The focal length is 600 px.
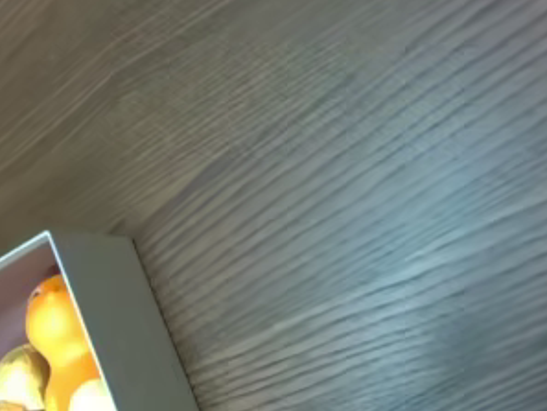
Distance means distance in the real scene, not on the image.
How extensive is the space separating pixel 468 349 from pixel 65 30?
378 millimetres

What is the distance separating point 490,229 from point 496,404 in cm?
10.0

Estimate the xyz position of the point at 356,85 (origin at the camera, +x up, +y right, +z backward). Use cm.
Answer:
(7.5, 5.1, -39.1)

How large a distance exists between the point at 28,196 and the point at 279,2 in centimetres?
24.6

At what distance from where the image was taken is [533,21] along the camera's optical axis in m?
0.360

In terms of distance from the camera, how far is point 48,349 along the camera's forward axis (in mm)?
378

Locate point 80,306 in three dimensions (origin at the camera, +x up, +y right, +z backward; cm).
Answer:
(-5.9, -11.4, -34.0)

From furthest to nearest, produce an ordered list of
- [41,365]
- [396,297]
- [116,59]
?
[116,59]
[41,365]
[396,297]

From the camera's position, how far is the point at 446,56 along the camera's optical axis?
37.5 centimetres

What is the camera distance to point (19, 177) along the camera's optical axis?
0.477 metres

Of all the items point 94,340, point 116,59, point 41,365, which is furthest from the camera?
point 116,59

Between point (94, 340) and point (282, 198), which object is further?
point (282, 198)

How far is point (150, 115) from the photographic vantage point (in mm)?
441

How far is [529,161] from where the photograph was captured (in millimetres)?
352

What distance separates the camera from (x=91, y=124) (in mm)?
458

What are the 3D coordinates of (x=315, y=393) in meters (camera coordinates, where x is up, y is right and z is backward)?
(-0.120, 0.027, -0.377)

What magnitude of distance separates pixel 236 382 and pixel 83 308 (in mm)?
118

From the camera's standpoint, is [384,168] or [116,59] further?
[116,59]

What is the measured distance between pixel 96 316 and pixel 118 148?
5.81 inches

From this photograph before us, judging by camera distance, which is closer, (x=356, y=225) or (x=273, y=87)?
(x=356, y=225)

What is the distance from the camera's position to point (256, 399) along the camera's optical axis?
0.390 m

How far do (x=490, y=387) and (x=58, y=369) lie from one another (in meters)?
0.269

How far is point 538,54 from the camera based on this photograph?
35.8 centimetres
